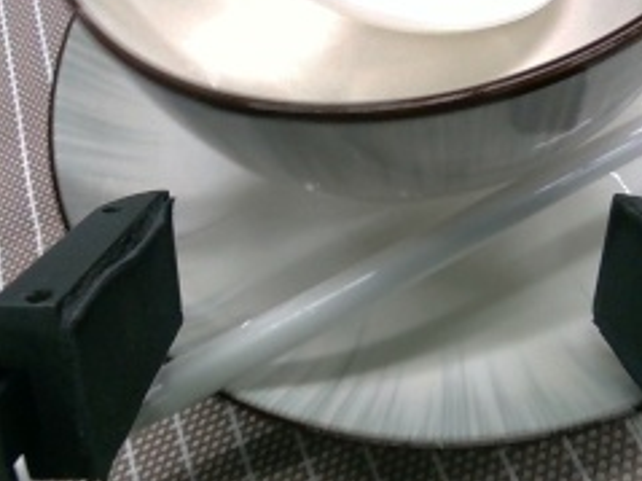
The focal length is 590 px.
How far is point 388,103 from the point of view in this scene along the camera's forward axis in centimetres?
6.7

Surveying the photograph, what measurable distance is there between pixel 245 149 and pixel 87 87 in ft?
0.267

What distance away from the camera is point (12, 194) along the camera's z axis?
0.174m

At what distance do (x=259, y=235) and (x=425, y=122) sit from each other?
0.266 feet

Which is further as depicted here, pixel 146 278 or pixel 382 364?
pixel 382 364

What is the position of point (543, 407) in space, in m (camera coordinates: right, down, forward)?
(0.036, 0.027, 0.091)

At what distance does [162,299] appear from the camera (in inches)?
3.87

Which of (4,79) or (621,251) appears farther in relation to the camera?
(4,79)

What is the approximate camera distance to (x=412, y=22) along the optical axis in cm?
11.6

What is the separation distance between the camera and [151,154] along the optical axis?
0.149 m

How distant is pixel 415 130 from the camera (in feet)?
0.226

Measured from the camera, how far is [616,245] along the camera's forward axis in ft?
0.293

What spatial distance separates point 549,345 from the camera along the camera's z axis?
0.109 metres

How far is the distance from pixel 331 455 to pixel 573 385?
0.179ft

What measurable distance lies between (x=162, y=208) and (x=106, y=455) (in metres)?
0.040

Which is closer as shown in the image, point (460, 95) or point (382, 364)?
point (460, 95)

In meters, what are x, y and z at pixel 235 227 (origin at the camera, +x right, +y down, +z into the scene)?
(-0.021, -0.003, 0.143)
